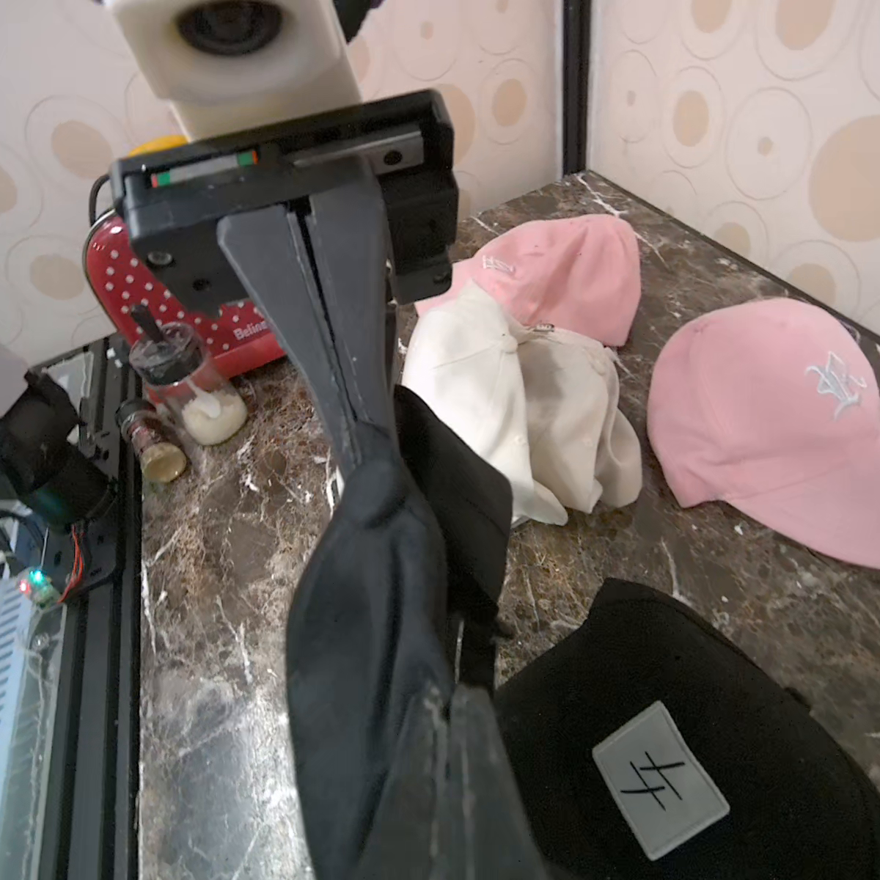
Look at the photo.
is the tag at <669, 798> thinner than 3 cm across
Yes or no?

No.

checking depth order, the tag at <669, 798> or the pink cap at <776, 432> nearer the camera? Tell me briefly.

The tag is nearer.

